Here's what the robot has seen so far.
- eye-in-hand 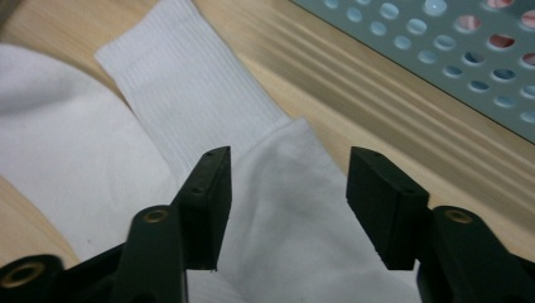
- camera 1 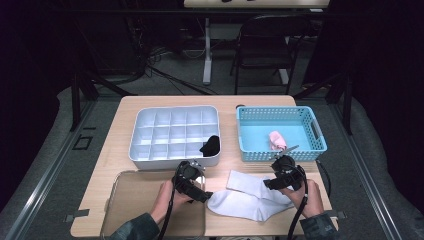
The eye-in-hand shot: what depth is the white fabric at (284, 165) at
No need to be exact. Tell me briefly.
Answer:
163 millimeters.
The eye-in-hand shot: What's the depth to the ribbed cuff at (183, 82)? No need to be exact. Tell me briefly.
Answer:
The depth is 172 millimeters.
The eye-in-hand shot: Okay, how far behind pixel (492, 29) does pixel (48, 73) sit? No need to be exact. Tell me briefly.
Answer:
67 millimeters, approximately.
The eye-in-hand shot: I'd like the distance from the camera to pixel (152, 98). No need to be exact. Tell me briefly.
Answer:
Maybe 171 millimeters.
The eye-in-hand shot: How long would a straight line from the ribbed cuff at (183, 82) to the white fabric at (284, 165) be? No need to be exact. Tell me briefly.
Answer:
Somewhere around 82 millimeters.
